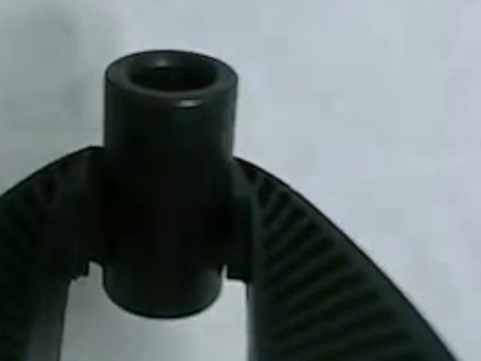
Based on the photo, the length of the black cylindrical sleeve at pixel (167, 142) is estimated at 4.3 cm.
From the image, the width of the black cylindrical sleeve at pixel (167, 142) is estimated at 2.2 cm.
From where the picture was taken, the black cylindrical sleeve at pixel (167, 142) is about 11.7 cm away.
